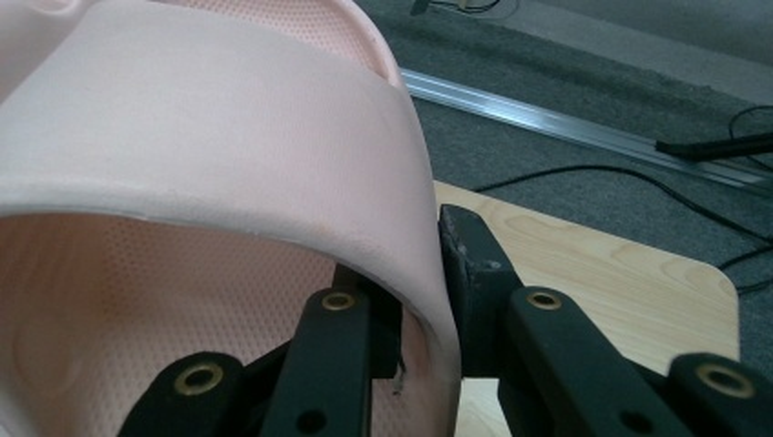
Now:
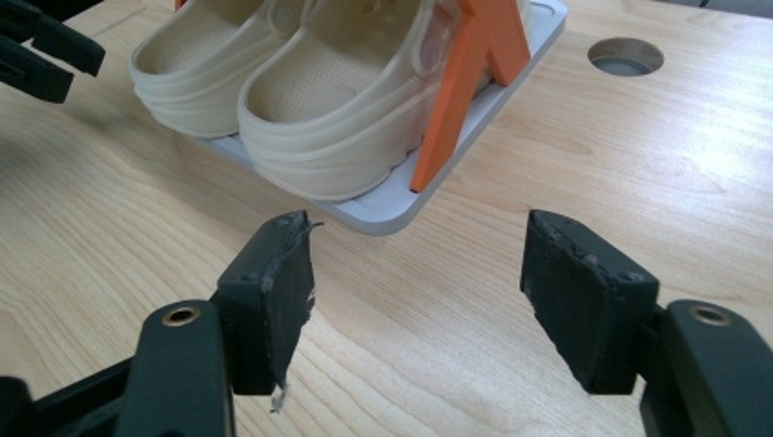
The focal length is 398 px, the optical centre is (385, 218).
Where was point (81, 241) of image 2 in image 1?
out of view
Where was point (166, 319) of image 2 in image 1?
on the gripper
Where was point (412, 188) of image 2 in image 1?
out of view
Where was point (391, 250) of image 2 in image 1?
out of view
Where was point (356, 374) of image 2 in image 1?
out of view
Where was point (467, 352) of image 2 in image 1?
out of view
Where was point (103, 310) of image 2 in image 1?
out of view
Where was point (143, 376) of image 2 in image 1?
on the gripper
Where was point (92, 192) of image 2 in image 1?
out of view
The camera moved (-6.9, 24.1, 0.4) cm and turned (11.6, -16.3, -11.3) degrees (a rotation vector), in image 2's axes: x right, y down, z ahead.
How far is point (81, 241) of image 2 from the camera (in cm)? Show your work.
Same point in image 1: out of view, so can't triangulate
Depth by eye: about 25.0 cm
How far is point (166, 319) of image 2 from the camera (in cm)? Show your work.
Same point in image 1: it moves with the camera, so can't triangulate
Depth by eye: about 6.6 cm
